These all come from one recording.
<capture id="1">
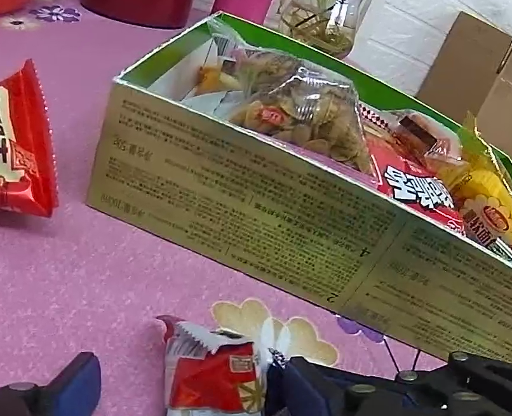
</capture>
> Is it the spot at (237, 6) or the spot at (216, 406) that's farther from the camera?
the spot at (237, 6)
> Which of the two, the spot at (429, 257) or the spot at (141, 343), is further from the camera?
the spot at (429, 257)
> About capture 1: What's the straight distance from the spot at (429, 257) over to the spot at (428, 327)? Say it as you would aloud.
five centimetres
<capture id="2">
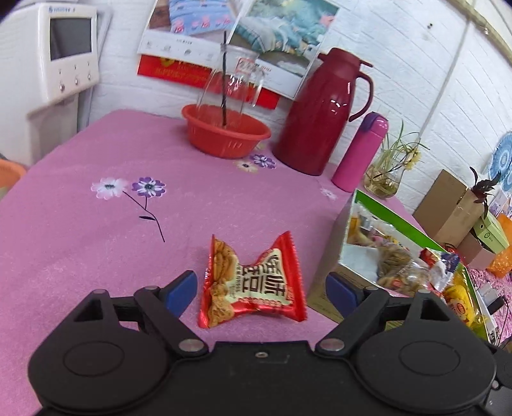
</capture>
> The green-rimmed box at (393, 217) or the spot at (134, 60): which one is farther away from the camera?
the spot at (134, 60)
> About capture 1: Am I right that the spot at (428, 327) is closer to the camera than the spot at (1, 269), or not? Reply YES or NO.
NO
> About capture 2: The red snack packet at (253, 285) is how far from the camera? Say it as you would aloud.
nineteen centimetres
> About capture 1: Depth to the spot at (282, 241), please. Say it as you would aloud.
twenty-one centimetres
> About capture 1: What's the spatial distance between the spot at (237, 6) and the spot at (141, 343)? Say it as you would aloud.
forty-four centimetres
